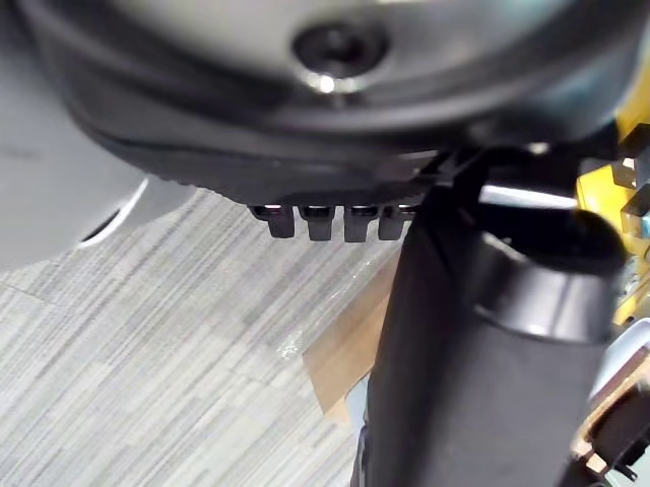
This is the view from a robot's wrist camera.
### farther from camera: the spot at pixel x=304, y=464 or the spot at pixel x=402, y=364?
A. the spot at pixel x=402, y=364
B. the spot at pixel x=304, y=464
B. the spot at pixel x=304, y=464

### distance camera the spot at pixel x=584, y=312
A. 4 inches
B. 8 inches
C. 16 inches
D. 2 inches
D. 2 inches

### How far does the spot at pixel x=330, y=213 sit from the spot at pixel x=602, y=330?
A. 6 inches
B. 3 inches
C. 4 inches
D. 2 inches
C. 4 inches

### Check: the spot at pixel x=247, y=229 nearer than 53 inches to camera?
A. No
B. Yes
B. Yes

### farther from camera: the spot at pixel x=330, y=213 or the spot at pixel x=139, y=159?
A. the spot at pixel x=330, y=213
B. the spot at pixel x=139, y=159
A. the spot at pixel x=330, y=213

### Range to the spot at pixel x=602, y=330?
A. 2 inches
B. 3 inches
A. 2 inches

### How long would a straight line from the spot at pixel x=584, y=312 to the spot at pixel x=247, y=229 be?
A. 60 inches
B. 42 inches
C. 29 inches
C. 29 inches

### Estimate how far the spot at pixel x=304, y=464 lies from the spot at pixel x=402, y=364 in the physical scene.
A. 22 inches
B. 39 inches
C. 67 inches
C. 67 inches

